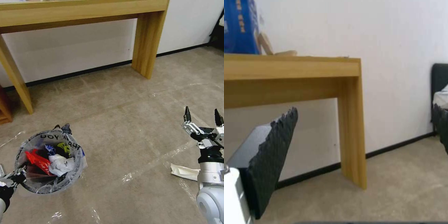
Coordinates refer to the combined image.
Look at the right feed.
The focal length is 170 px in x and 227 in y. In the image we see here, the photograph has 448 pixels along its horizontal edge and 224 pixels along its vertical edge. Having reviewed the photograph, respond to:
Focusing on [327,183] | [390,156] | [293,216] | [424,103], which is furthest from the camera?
[424,103]

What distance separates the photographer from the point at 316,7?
5.041ft

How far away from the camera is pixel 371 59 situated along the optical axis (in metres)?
1.828

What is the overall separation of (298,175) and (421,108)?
175.8 cm

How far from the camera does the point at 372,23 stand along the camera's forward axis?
5.976 ft

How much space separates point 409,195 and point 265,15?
1.488 metres

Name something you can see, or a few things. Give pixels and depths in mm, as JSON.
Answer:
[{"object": "blue carton", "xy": [231, 22], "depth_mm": 965}]

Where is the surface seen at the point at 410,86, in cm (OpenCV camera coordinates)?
(99.5, -25.4, 213.2)

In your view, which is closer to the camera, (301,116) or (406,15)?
(301,116)

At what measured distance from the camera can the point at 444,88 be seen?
2.379 metres

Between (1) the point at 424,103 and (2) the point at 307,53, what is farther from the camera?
(1) the point at 424,103

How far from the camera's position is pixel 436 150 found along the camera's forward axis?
1.837 metres

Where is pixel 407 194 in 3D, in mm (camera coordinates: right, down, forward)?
(518, 447, 1153)

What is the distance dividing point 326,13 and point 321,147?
949mm

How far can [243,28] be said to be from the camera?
98.1 centimetres

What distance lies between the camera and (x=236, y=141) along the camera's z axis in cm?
135.0

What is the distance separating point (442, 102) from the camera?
2.199m

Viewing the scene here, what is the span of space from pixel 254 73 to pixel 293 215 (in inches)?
28.11
